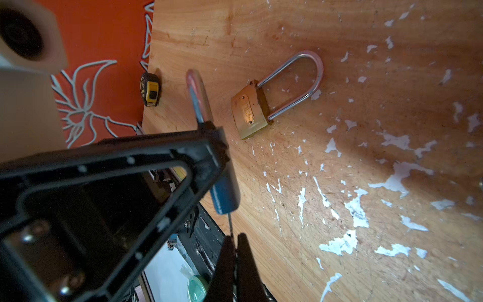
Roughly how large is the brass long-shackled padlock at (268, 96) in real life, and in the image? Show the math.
Real span ≈ 11.3 cm
Edges: (234, 118), (322, 64)
Apparent span = sqrt((322 - 234)^2 + (118 - 64)^2) = 103 px
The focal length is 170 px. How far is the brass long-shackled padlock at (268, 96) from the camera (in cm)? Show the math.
Depth = focal length * real span / apparent span = 170 * 11.3 / 103 = 18.7 cm
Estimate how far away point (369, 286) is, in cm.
14.3
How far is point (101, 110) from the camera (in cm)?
50.0
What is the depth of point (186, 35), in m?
0.332
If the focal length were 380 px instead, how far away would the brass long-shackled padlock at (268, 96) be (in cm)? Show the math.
Depth = focal length * real span / apparent span = 380 * 11.3 / 103 = 41.7 cm
